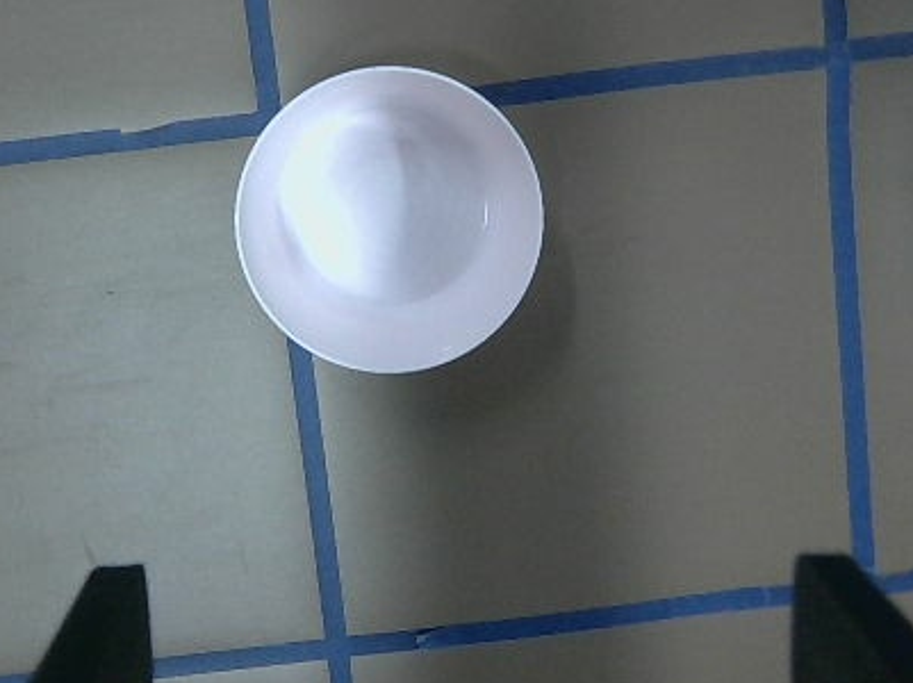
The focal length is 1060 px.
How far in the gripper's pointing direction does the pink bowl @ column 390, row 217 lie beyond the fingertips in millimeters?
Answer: 294 millimetres
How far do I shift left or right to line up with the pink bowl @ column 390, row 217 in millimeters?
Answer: left 11 millimetres
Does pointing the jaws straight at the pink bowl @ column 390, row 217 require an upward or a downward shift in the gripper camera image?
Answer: up
